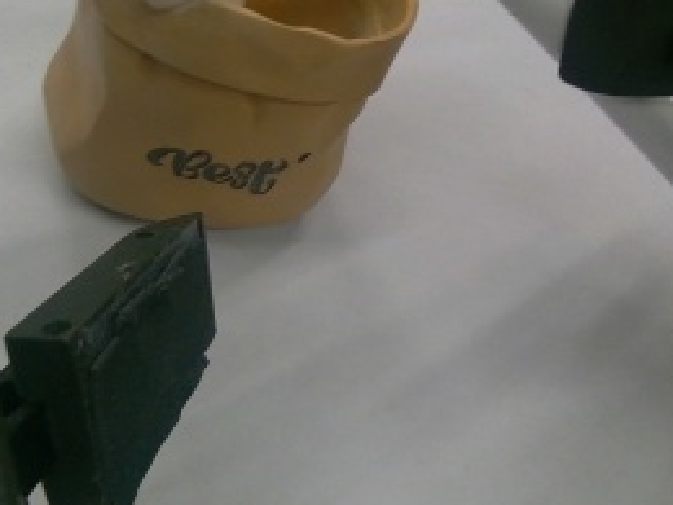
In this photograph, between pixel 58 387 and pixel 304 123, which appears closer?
pixel 58 387

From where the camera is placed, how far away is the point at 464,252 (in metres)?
0.207

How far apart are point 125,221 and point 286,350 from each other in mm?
58

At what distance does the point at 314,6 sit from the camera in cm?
16.8

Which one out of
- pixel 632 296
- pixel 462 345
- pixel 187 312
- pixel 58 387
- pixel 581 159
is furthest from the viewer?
pixel 581 159

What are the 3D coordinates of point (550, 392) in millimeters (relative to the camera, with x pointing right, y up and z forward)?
(72, -47, 185)

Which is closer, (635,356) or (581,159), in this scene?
(635,356)

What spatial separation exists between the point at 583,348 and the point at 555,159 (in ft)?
0.344

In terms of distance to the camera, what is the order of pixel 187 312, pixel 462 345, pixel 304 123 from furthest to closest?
pixel 462 345 > pixel 304 123 > pixel 187 312

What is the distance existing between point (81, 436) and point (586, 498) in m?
0.156

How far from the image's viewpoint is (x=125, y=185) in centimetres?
14.9

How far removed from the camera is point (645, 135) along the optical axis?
0.381 feet

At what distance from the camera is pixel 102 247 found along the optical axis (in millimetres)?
158

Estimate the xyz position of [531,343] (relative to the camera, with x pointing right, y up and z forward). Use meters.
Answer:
(0.069, -0.032, 0.194)

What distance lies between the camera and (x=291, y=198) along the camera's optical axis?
0.531 feet

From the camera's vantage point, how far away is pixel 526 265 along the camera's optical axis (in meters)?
0.216

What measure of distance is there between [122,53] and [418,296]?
0.374 feet

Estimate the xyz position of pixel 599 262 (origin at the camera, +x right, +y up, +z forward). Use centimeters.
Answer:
(11.4, -0.4, 23.3)

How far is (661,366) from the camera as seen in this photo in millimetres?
211

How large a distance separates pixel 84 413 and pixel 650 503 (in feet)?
0.594

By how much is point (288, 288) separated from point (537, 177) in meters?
0.141

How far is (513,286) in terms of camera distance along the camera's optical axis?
0.207 meters

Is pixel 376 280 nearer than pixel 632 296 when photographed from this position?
Yes
